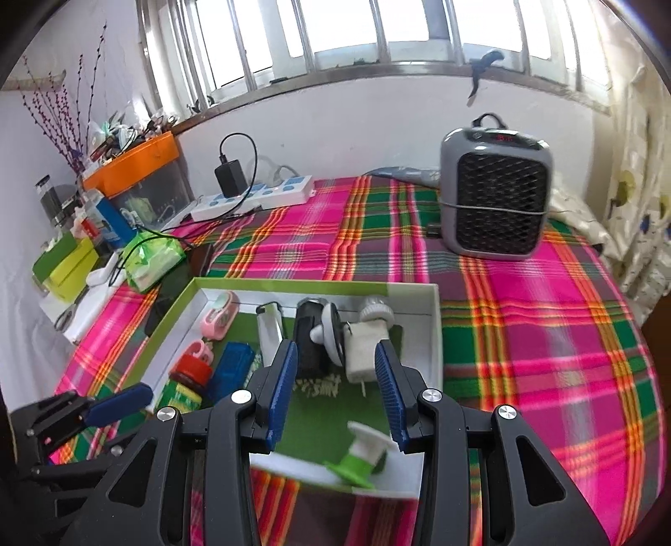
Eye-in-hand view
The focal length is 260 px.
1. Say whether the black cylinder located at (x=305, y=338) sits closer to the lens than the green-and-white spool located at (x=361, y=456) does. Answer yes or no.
No.
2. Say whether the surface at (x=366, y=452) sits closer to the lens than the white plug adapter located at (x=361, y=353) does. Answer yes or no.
Yes.
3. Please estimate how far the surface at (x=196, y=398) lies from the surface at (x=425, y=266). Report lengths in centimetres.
The straight-line distance between the surface at (x=196, y=398) and the surface at (x=425, y=266) is 23.5 cm.
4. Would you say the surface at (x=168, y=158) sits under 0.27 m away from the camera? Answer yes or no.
No.
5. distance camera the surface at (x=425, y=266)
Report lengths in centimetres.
Looking through the camera, the surface at (x=425, y=266) is about 24.8 cm away.
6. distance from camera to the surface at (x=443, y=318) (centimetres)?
Seen from the camera, the surface at (x=443, y=318) lies at a depth of 19.9 cm.
